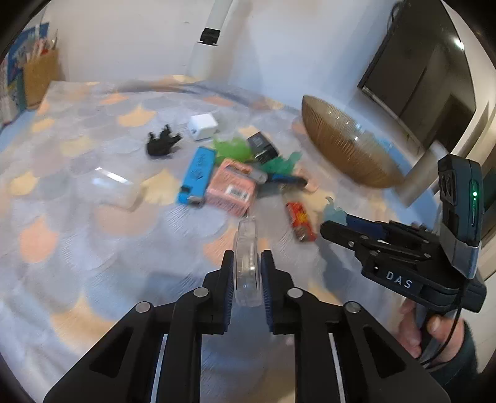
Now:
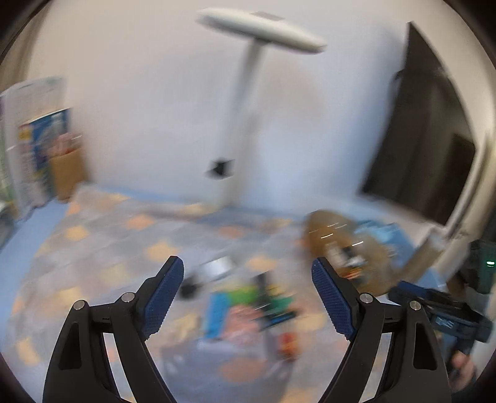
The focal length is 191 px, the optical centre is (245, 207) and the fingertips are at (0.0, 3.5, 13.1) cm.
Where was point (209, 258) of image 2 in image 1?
[190, 117]
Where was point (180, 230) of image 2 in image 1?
[157, 98]
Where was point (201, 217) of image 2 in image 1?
[182, 88]
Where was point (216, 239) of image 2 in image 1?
[199, 104]
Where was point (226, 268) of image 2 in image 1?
[211, 124]
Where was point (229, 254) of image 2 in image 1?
[214, 114]
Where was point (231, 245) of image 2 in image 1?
[217, 110]
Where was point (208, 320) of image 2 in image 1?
[186, 177]
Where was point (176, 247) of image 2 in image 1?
[152, 111]
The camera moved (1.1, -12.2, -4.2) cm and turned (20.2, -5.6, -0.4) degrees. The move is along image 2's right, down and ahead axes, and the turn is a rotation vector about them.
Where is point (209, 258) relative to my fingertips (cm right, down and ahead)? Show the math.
Same point in image 1: (190, 117)
Lens distortion: too large to triangulate
Depth by eye ~ 31.9 cm
Right of the camera ~ -6.2 cm
Down from the camera ~ 8.9 cm
Offset = (right, down, depth) - fingertips = (-6.2, 8.9, 31.9) - (0.0, 3.5, 13.1) = (-6.2, 5.4, 18.8) cm
Between the fingers? no
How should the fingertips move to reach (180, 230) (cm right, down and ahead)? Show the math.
Same point in image 1: (157, 98)
Lens distortion: too large to triangulate
Depth by eye ~ 34.6 cm
Right of the camera ~ -12.4 cm
Down from the camera ~ 4.5 cm
Offset = (right, down, depth) - fingertips = (-12.4, 4.5, 34.6) - (0.0, 3.5, 13.1) = (-12.4, 1.0, 21.5) cm
Between the fingers? no
